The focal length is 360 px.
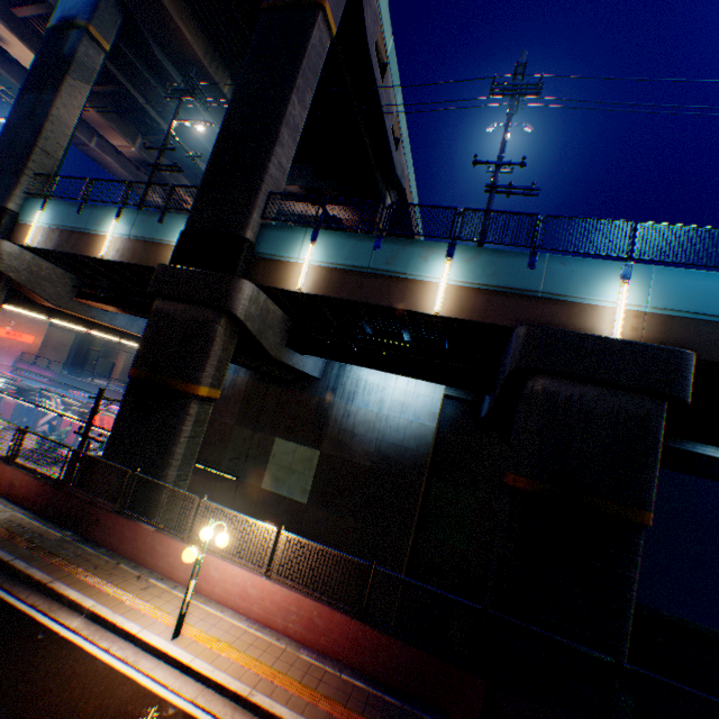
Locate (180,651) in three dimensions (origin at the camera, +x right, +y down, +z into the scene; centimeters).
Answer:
(-367, 597, 736)

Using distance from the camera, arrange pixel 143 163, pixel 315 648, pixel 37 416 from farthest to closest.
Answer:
pixel 37 416, pixel 143 163, pixel 315 648

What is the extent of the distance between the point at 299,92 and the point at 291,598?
58.9 ft

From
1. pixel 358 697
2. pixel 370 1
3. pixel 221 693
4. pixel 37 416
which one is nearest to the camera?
pixel 221 693

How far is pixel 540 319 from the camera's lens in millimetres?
10930

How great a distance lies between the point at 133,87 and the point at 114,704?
3422 cm

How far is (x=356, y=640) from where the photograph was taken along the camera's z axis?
822cm

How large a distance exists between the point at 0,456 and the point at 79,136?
111 ft

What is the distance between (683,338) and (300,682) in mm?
12675

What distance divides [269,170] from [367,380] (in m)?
11.8

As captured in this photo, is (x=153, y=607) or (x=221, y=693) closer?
(x=221, y=693)

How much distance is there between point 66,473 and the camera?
11.2m

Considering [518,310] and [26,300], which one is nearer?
[518,310]

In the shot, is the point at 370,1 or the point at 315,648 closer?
the point at 315,648

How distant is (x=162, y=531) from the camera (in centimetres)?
1006

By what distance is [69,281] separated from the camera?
20.3 meters

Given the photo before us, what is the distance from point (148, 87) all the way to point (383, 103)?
1622 cm

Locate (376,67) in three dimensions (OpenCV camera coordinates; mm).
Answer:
(973, -16282, 20078)

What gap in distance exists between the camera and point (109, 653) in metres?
7.11

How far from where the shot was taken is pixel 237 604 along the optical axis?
9062 millimetres

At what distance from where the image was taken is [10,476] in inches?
464

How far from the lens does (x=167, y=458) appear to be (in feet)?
40.7

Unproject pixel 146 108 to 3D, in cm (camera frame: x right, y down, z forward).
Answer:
(-1699, -2004, 2869)
